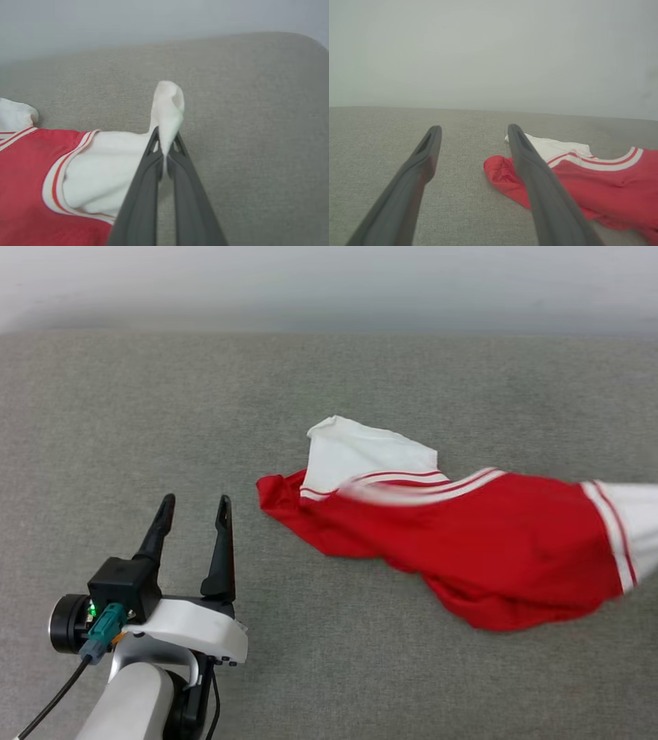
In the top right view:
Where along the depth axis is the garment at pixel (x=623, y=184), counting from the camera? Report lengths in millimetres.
215
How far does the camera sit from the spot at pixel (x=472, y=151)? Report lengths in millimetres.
279
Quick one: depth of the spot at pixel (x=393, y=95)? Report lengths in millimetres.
543
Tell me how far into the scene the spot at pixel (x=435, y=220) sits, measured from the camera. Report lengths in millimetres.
180
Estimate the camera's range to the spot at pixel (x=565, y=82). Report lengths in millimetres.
612
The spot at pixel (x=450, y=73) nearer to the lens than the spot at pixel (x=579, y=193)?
No
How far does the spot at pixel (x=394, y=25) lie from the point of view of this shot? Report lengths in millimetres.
440
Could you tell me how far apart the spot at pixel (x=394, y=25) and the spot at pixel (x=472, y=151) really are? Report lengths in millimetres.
437
